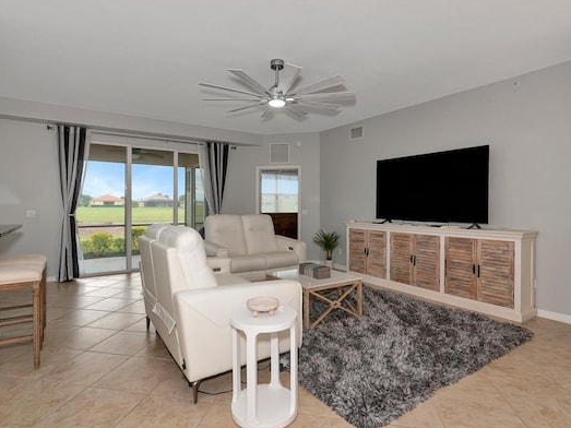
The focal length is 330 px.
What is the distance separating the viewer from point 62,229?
5.18 m

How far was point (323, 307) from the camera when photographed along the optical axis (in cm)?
375

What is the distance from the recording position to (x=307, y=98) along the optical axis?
3.42 m

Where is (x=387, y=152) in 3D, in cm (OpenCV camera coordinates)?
(164, -100, 529)

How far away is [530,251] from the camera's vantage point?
354 centimetres

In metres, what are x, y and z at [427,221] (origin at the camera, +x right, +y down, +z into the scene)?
(1.98, 0.10, 4.58)

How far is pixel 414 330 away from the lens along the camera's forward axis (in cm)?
309

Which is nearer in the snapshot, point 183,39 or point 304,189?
point 183,39

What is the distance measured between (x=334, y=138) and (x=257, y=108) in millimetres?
1933

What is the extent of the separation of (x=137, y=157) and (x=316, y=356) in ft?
16.3

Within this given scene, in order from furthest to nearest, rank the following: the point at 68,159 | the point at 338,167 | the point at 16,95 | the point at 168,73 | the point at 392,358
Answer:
the point at 338,167
the point at 68,159
the point at 16,95
the point at 168,73
the point at 392,358

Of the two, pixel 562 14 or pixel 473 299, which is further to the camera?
pixel 473 299

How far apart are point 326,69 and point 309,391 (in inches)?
119

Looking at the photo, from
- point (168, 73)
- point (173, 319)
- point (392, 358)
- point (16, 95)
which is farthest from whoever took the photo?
point (16, 95)

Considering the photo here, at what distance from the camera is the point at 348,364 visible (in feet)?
7.97

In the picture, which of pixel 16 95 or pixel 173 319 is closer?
pixel 173 319

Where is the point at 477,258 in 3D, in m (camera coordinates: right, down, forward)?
(2.18, 0.50, 3.72)

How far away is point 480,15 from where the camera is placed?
2534 mm

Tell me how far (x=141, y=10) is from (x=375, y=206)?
13.9 feet

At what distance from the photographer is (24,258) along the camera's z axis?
294cm

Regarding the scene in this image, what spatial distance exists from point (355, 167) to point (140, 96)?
361 cm

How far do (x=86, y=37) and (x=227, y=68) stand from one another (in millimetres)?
1279

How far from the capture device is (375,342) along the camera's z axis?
9.22ft
